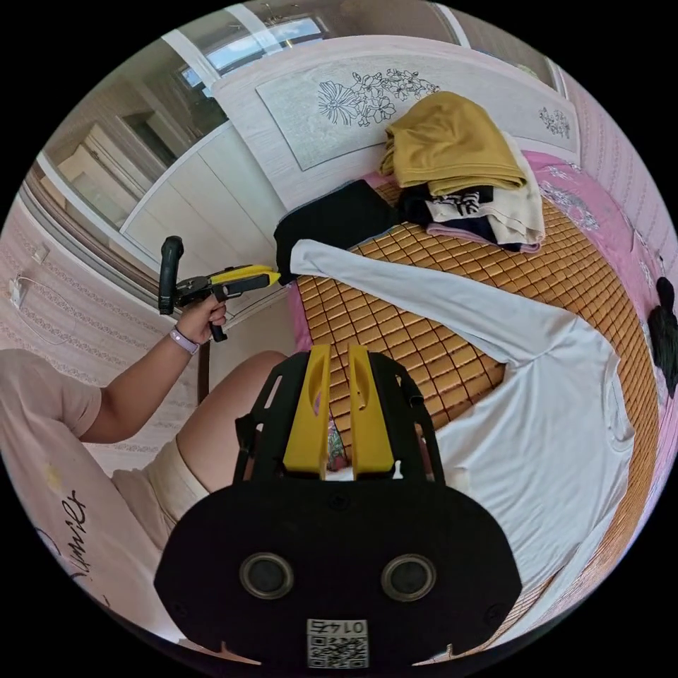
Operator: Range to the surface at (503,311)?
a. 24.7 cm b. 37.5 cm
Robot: a
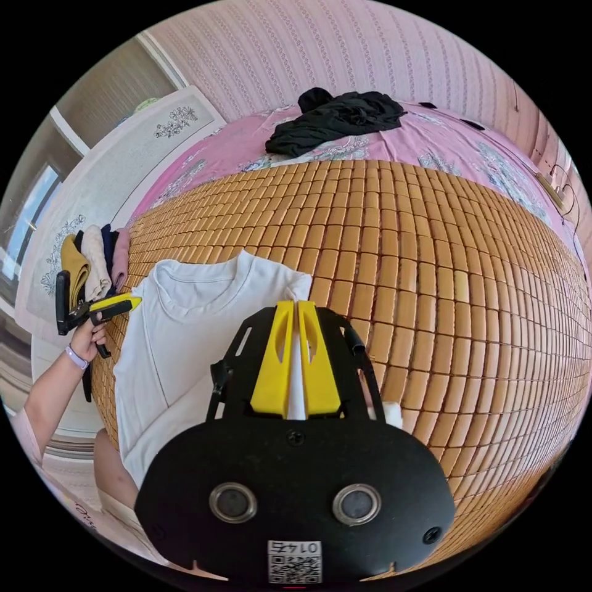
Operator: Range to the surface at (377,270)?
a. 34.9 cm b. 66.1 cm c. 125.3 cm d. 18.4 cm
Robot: d
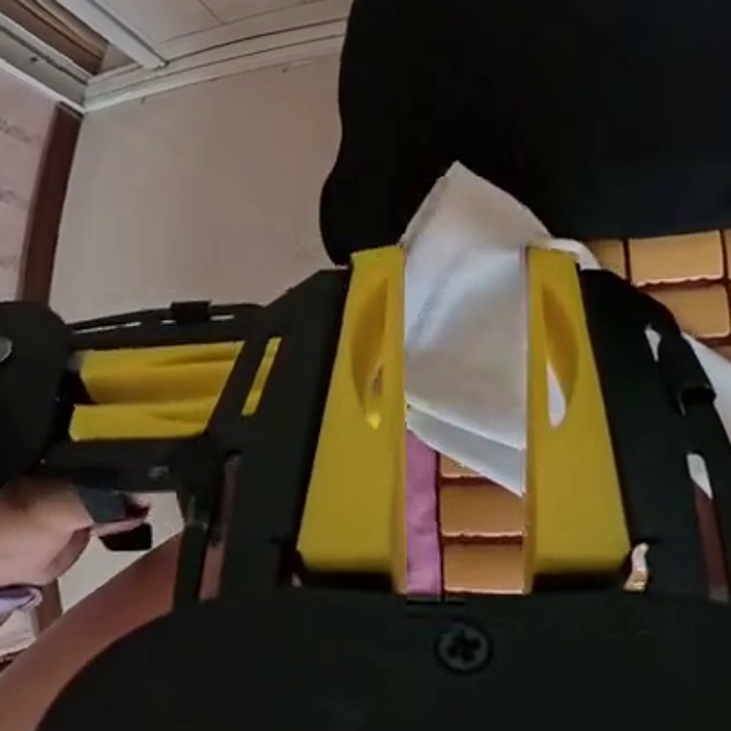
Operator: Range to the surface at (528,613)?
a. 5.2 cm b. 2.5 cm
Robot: a
